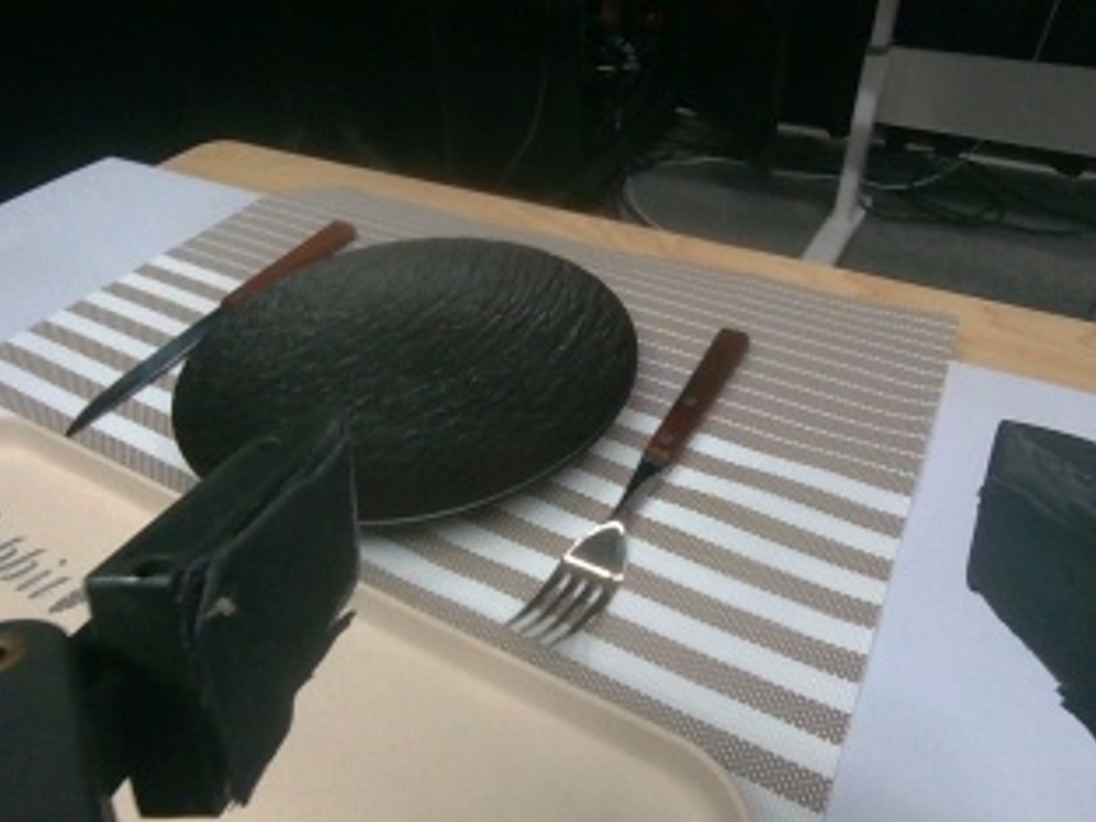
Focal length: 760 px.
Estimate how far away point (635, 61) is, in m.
1.85
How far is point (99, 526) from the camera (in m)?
0.30
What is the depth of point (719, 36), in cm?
175.5
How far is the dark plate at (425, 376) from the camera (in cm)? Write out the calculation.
Real span ≈ 20.5 cm
Edge pixels: (180, 381), (635, 381)
Span in pixels = 635 − 180 = 455 px
Depth = focal length × real span ÷ span in pixels = 760 × 20.5 ÷ 455 = 34.2 cm
